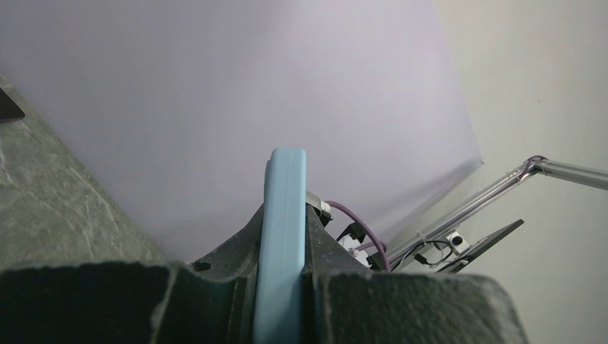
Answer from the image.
The estimated depth of the point at (391, 168) from the camera is 84 cm.
The distance from the camera to the point at (592, 155) exceeds that to the point at (181, 41) by 44 cm.
The 3D distance between the point at (214, 57) and the point at (351, 95) comes to 32 cm.
